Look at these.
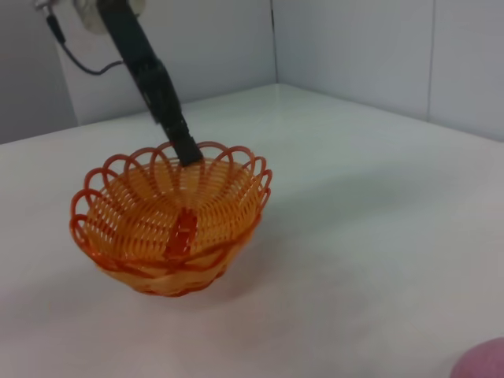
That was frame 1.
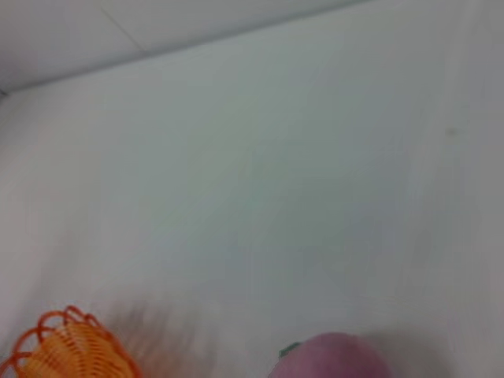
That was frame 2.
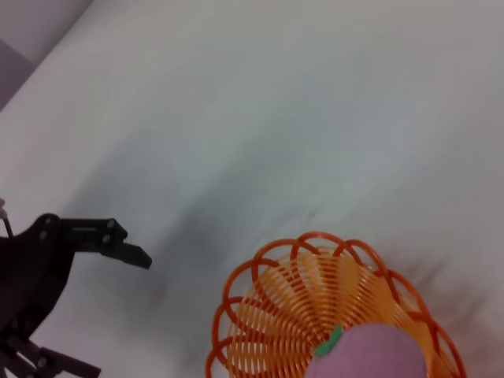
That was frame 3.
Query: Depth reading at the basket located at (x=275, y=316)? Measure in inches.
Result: About 11.2 inches.
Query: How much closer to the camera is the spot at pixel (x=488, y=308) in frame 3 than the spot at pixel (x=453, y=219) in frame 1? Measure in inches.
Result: 6.2 inches.
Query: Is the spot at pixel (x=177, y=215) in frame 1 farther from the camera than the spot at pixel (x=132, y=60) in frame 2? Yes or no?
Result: No.
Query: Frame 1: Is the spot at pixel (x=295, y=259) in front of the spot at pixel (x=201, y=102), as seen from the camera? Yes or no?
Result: Yes.
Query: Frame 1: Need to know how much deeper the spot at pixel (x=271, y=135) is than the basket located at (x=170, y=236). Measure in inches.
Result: About 11.0 inches.
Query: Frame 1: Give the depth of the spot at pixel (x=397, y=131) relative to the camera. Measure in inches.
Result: About 24.5 inches.
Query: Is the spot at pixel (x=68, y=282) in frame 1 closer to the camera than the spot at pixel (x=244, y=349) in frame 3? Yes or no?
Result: No.
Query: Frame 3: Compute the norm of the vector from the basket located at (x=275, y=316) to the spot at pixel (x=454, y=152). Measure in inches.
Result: About 5.8 inches.
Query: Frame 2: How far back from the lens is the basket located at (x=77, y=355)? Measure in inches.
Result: About 14.3 inches.
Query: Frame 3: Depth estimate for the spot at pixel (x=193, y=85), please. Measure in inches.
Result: About 17.8 inches.
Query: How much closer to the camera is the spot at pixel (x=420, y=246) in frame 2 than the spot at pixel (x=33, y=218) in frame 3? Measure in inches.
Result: 8.6 inches.
